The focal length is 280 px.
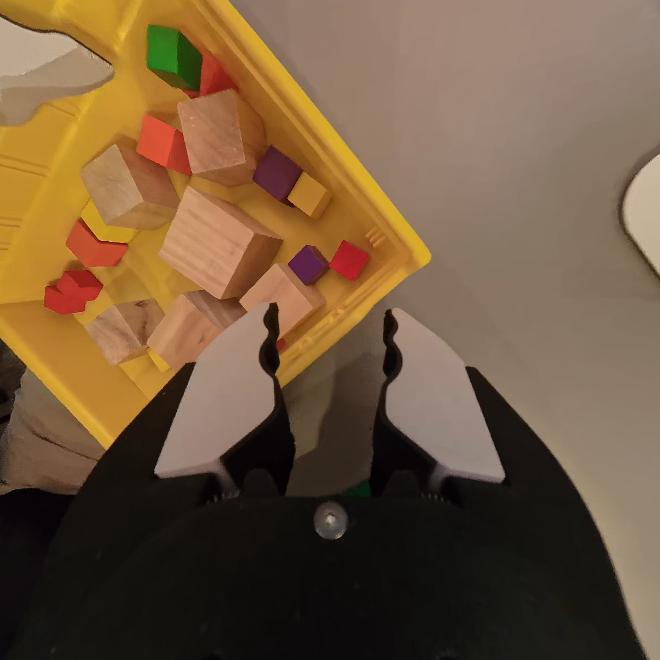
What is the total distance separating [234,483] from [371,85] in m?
0.233

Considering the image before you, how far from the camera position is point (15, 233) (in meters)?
0.196

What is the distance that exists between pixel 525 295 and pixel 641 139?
102 mm

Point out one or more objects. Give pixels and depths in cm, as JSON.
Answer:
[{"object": "red cube", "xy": [349, 259], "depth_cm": 18.7}, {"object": "small yellow cube", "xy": [309, 194], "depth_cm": 18.2}]

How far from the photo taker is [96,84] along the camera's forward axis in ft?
0.473

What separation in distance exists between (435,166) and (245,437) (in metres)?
0.200

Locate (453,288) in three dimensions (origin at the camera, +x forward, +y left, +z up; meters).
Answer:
(0.199, -0.089, 0.030)

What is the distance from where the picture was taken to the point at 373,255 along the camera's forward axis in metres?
0.191

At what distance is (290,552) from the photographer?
0.045 m

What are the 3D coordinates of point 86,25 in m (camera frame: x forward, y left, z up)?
(0.141, 0.124, 0.155)

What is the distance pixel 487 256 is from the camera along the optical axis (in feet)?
0.625

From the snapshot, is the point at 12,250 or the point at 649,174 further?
the point at 12,250

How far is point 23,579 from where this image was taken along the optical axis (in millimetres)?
271

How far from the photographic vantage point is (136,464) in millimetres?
61

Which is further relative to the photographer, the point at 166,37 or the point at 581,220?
the point at 581,220

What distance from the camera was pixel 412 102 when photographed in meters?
0.179

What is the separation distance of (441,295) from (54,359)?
0.326 m

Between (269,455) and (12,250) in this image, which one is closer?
(269,455)
